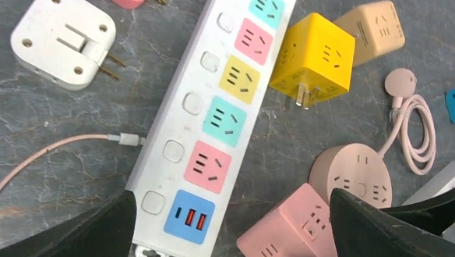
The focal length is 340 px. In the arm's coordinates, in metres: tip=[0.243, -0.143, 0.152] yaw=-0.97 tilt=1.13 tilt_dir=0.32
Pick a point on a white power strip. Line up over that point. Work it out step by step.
White power strip: at (181, 183)
Going straight down, the gripper lands at: (155, 205)
Error right in the picture ~ 0.019 m
Error up in the picture ~ 0.017 m
Picture right, in the arm's axes = (cos(yaw), sin(yaw)) = (cos(-0.97), sin(-0.97)) = (0.565, -0.825)
Picture up, in the arm's axes = (-sin(yaw), cos(yaw)) = (0.825, 0.565)
Move = error right * picture right + error up * picture up = 0.019 * (0.565, -0.825) + 0.017 * (0.825, 0.565) = (0.025, -0.006) m
New position = tip + move = (0.243, -0.143) + (0.025, -0.006) = (0.268, -0.149) m
Length of the move = sqrt(0.025**2 + (-0.006)**2) = 0.026 m
Already lined up (within 0.02 m)? 0.026 >= 0.02, so no
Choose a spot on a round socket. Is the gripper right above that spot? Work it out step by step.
Round socket: at (348, 168)
Going straight down, the gripper lands at: (155, 205)
Error right in the picture ~ 0.202 m
Error up in the picture ~ 0.040 m
Picture right, in the arm's axes = (cos(yaw), sin(yaw)) = (cos(-0.97), sin(-0.97)) = (0.565, -0.825)
Picture up, in the arm's axes = (-sin(yaw), cos(yaw)) = (0.825, 0.565)
Move = error right * picture right + error up * picture up = 0.202 * (0.565, -0.825) + 0.040 * (0.825, 0.565) = (0.147, -0.144) m
New position = tip + move = (0.243, -0.143) + (0.147, -0.144) = (0.390, -0.287) m
Length of the move = sqrt(0.147**2 + (-0.144)**2) = 0.206 m
Lined up (within 0.02 m)? 0.206 >= 0.02, so no
